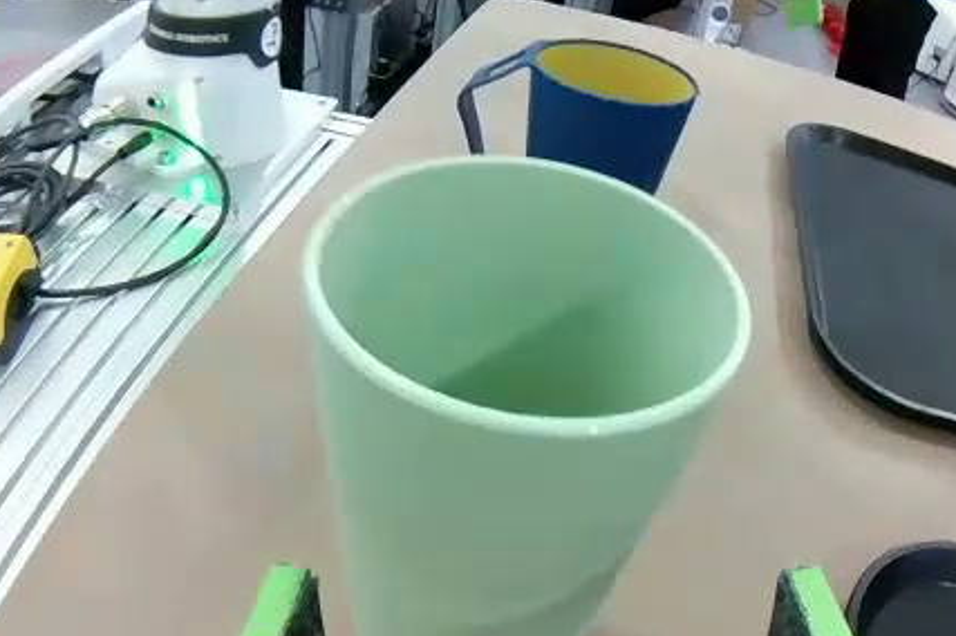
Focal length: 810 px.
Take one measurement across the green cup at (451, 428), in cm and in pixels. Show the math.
Real span ≈ 11.8 cm
Edge pixels: (354, 597), (599, 175)
Apparent span = √((599 − 354)² + (597 − 175)²) = 488 px
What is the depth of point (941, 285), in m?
0.493
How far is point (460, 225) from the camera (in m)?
0.190
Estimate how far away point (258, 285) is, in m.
0.383
